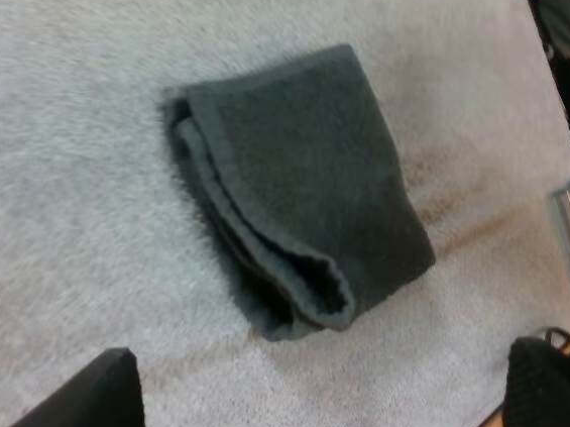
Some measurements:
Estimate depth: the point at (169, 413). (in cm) 30 centimeters
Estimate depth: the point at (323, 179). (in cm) 37 centimeters
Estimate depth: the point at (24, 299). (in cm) 27 centimeters
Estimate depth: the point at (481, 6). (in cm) 59 centimeters
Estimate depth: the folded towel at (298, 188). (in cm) 36 centimeters
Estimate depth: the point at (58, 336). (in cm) 27 centimeters
